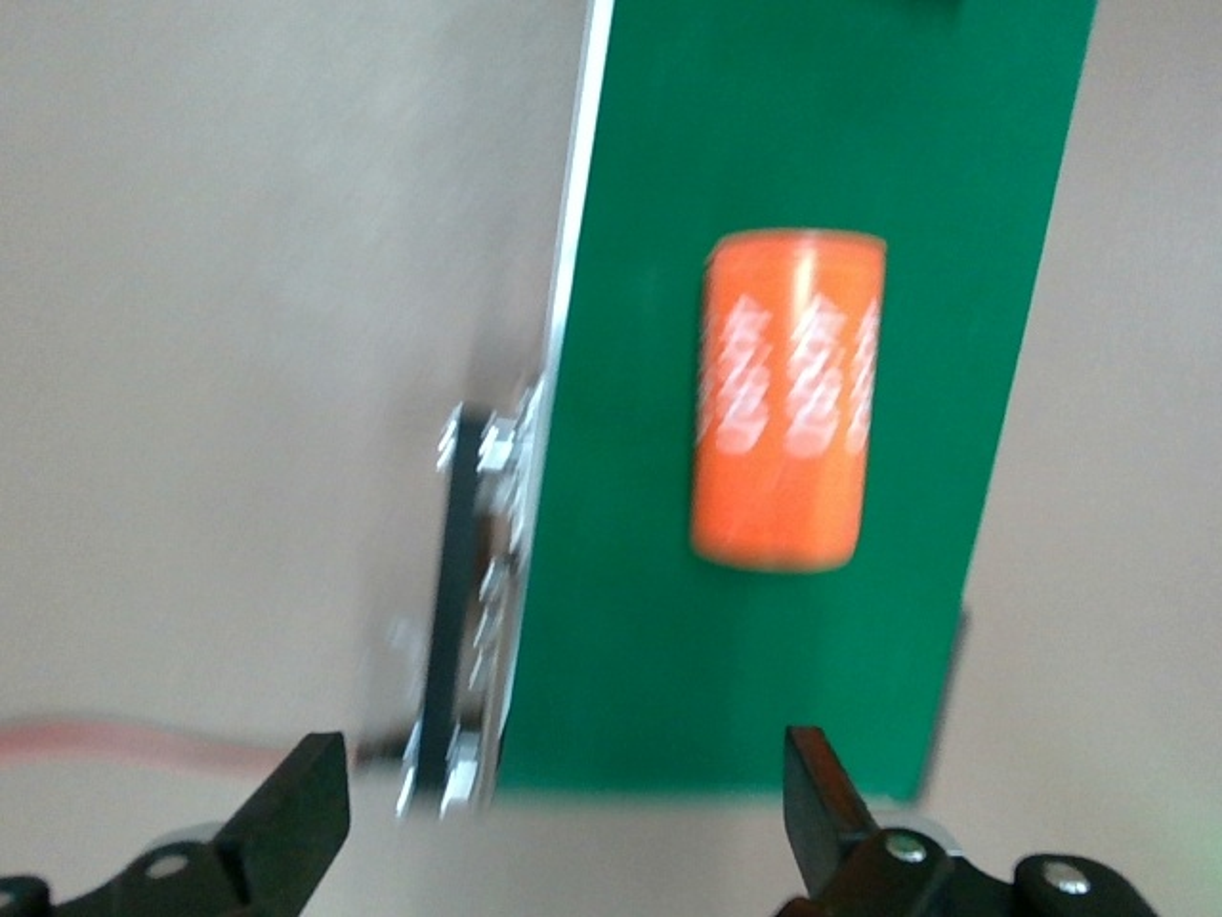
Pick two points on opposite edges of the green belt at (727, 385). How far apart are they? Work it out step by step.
Real size ≈ 14.3 cm
Edges: (558, 364), (1004, 421)
Apparent size = √((1004 - 558)² + (421 - 364)²) = 450 px
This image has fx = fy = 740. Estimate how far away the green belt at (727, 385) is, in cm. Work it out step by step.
Distance from the camera = focal length · real size / apparent size = 740 · 14.3 / 450 = 23.5 cm
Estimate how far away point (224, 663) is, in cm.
27.4
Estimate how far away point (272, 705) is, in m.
0.28
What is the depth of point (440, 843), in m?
0.30
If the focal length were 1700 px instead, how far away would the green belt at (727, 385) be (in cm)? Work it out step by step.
Distance from the camera = focal length · real size / apparent size = 1700 · 14.3 / 450 = 54.0 cm
